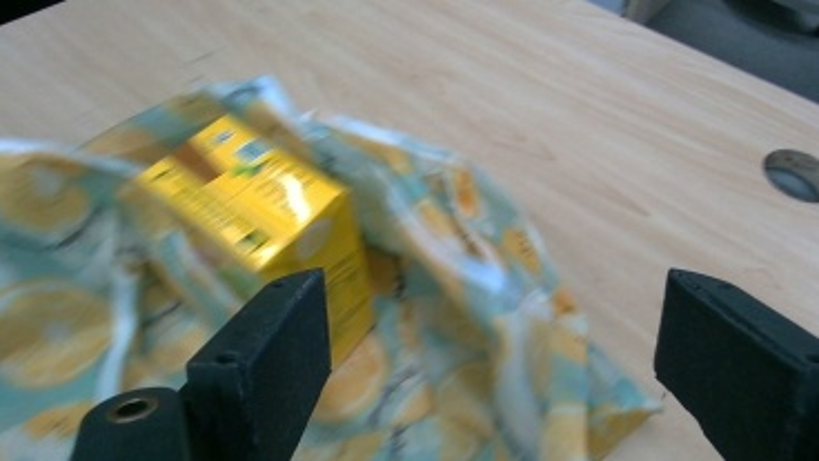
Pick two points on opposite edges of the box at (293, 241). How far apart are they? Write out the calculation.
Actual span ≈ 9.6 cm
Opposite edges: (171, 154), (370, 297)
Apparent span = √((370 − 171)² + (297 − 154)²) = 245 px
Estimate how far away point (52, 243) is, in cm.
20.9
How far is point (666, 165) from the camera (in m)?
0.323
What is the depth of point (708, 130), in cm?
34.3
